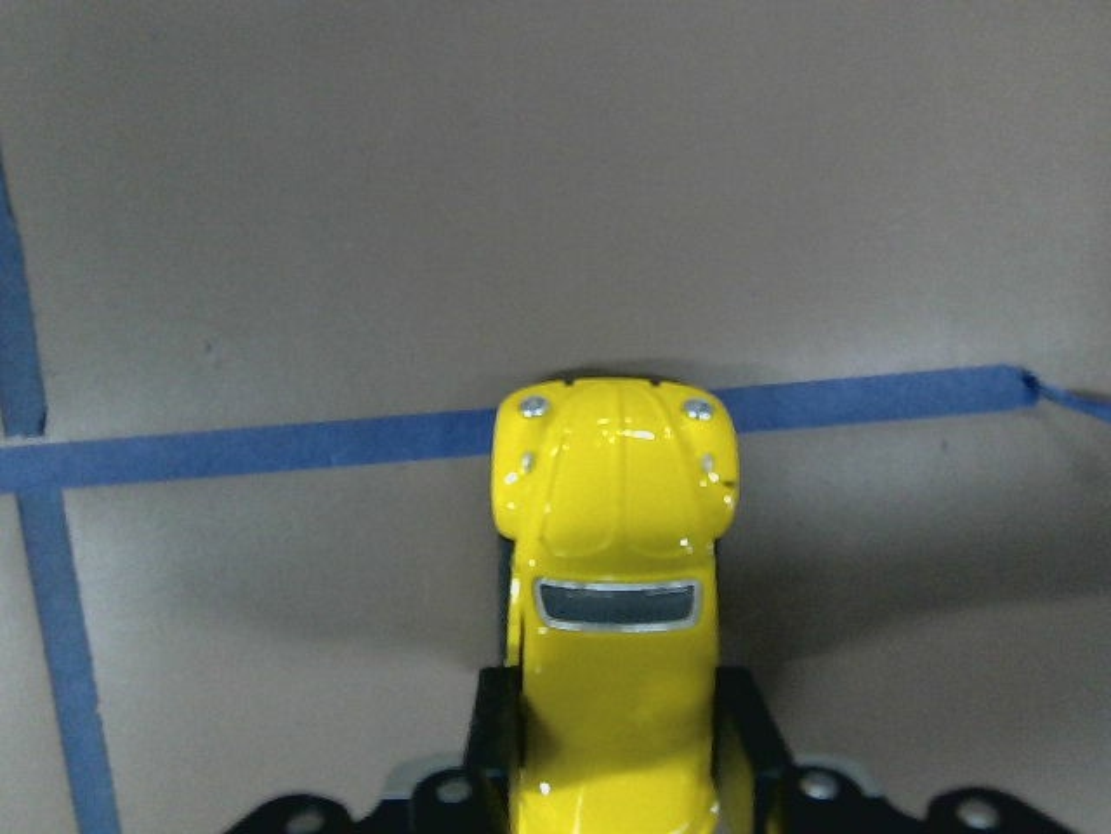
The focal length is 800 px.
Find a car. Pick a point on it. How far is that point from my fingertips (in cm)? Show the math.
Where the fingertips would meet: at (622, 708), depth ≈ 16.0 cm
Car: at (611, 574), depth ≈ 14.5 cm
Forward = object depth - fingertip depth = 14.5 - 16.0 = -1.5 cm
Right of the fingertips ≈ -0.3 cm
Down from the fingertips ≈ -3.0 cm
Distance = sqrt(forward^2 + right^2 + down^2) = sqrt((-1.5)^2 + (-0.3)^2 + (-3.0)^2) = 3.4 cm
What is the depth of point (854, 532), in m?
0.18
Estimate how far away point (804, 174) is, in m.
0.17
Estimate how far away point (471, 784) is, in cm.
11.3
